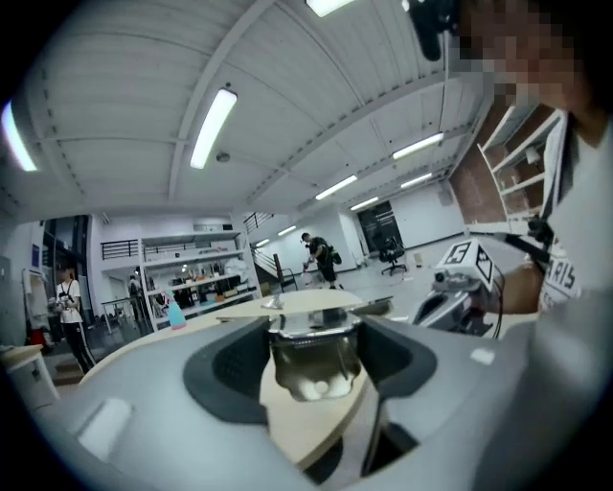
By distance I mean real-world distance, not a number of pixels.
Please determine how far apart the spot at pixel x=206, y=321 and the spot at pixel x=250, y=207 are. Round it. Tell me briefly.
My estimate is 356 cm.
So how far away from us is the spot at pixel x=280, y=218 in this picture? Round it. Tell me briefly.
Roughly 496 cm from the viewpoint.
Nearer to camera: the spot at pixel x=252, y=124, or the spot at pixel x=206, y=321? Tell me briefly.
The spot at pixel x=206, y=321, I think.
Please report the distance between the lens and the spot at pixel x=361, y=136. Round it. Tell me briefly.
About 225 cm.
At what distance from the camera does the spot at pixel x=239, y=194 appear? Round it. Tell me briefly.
The camera is 317 cm from the spot at pixel x=239, y=194.
